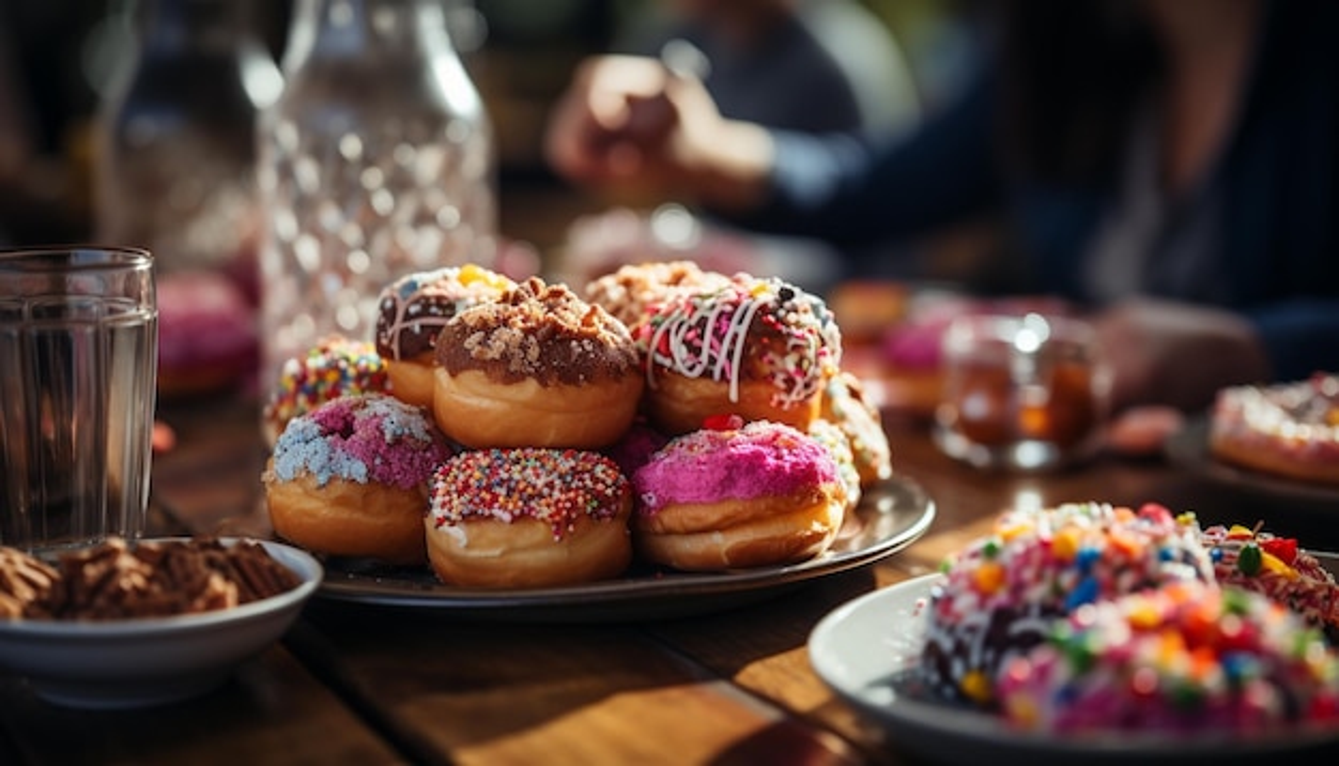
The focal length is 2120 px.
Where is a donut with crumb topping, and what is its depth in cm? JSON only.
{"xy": [535, 373], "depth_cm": 74.8}
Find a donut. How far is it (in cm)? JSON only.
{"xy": [1044, 583], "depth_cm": 64.4}
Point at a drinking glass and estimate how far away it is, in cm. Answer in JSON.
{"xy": [1021, 392], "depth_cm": 105.7}
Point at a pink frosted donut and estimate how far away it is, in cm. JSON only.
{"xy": [736, 497], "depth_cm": 73.7}
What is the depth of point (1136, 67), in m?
1.550
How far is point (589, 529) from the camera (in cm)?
73.3
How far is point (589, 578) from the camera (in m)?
0.738
